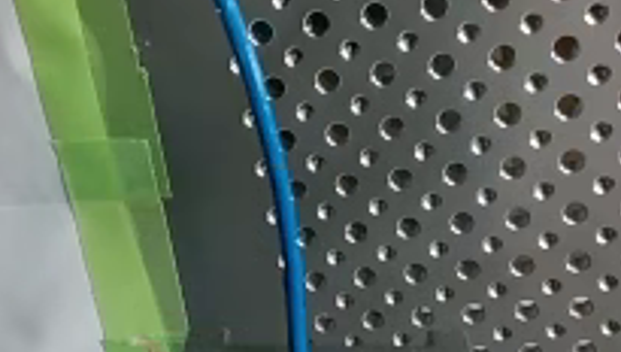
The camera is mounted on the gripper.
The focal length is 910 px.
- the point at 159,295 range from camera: 37.3 centimetres.
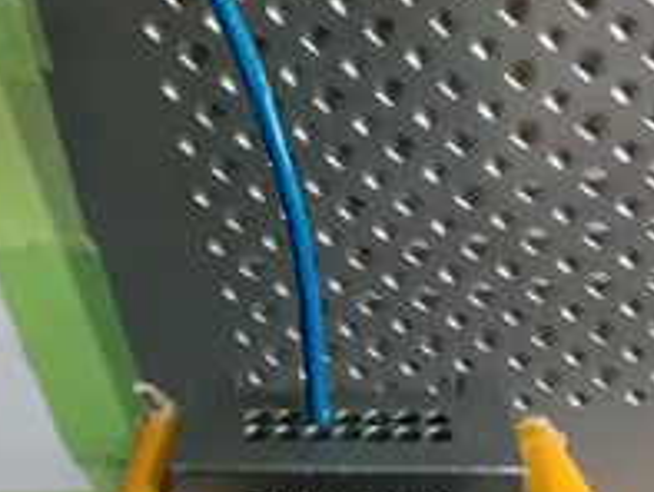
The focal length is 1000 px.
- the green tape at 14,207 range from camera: 35.9 centimetres.
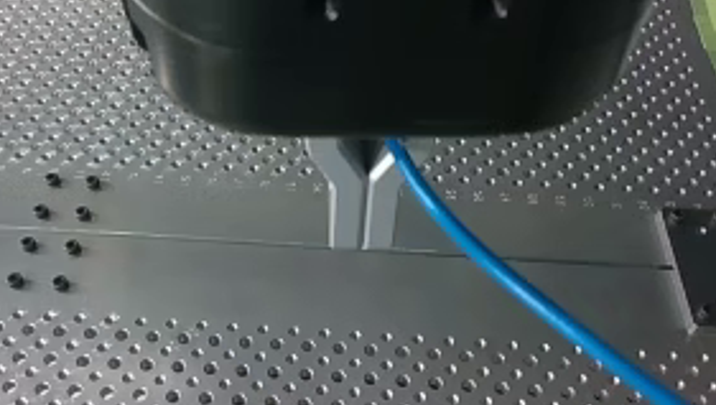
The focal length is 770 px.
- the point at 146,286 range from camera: 51.1 centimetres.
